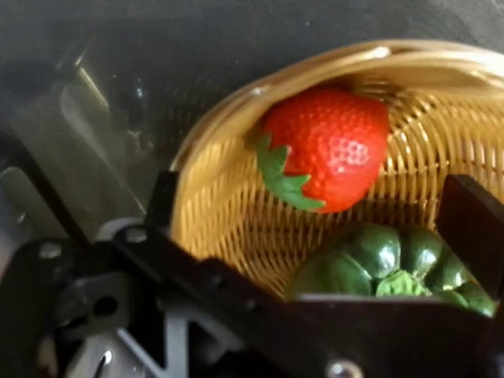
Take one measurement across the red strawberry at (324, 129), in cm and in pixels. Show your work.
Real size ≈ 4.5 cm
Edges: (302, 209), (337, 86)
Size in pixels = √((337 - 302)² + (209 - 86)²) = 128 px
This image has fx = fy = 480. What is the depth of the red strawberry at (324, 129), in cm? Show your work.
Distance = focal length × real size / size in pixels = 480 × 4.5 / 128 = 16.9 cm
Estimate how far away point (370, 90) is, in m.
0.183
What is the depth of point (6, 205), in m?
0.199
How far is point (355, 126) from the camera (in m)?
0.164
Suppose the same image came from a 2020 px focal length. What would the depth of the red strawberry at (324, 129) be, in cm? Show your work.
Distance = focal length × real size / size in pixels = 2020 × 4.5 / 128 = 71.0 cm
